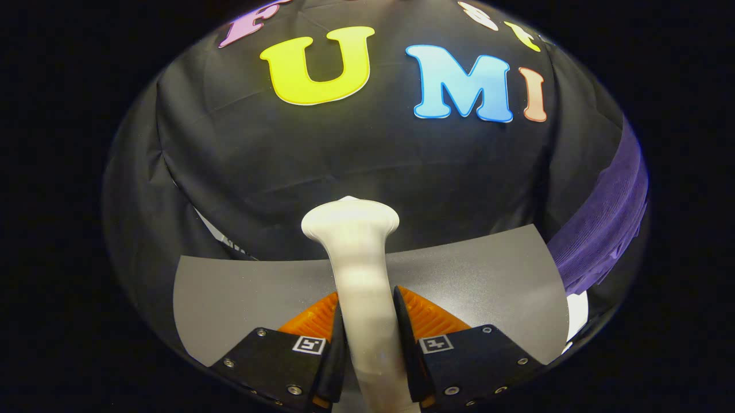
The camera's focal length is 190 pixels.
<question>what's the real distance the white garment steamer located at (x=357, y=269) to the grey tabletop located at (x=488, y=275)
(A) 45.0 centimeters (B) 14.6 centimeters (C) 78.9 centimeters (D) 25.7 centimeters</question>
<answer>(B) 14.6 centimeters</answer>
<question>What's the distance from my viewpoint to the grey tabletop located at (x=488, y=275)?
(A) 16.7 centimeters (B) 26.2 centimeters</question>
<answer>(A) 16.7 centimeters</answer>
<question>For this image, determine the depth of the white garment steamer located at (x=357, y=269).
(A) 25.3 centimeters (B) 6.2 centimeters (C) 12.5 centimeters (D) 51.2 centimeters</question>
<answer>(C) 12.5 centimeters</answer>
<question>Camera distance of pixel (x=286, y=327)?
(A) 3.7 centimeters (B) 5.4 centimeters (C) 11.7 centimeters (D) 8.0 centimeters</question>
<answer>(D) 8.0 centimeters</answer>
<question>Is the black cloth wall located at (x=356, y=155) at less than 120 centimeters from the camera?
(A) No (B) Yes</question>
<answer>(B) Yes</answer>
